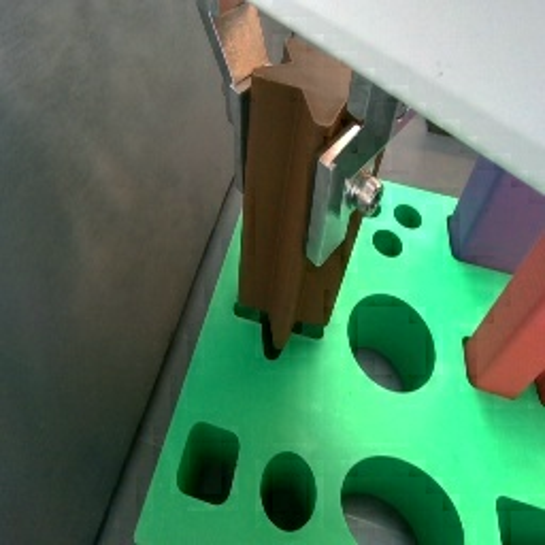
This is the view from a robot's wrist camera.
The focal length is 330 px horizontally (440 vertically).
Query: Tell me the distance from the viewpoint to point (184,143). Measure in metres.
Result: The camera is 0.300 metres from point (184,143).
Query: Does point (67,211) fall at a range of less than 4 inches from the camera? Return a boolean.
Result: false
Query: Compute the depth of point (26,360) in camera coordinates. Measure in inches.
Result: Roughly 6.8 inches from the viewpoint.
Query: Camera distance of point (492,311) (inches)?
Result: 7.1 inches or so.
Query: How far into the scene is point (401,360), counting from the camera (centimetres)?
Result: Approximately 23.6 centimetres.
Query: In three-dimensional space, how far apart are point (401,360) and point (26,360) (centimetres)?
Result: About 23.1 centimetres apart.
